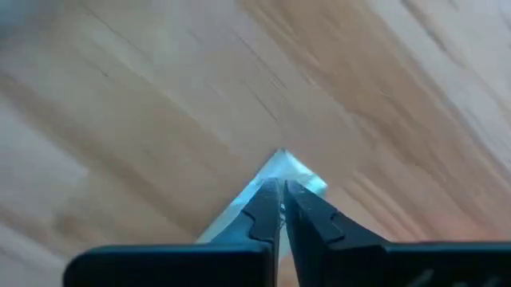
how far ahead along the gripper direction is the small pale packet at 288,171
Approx. 0.009 meters
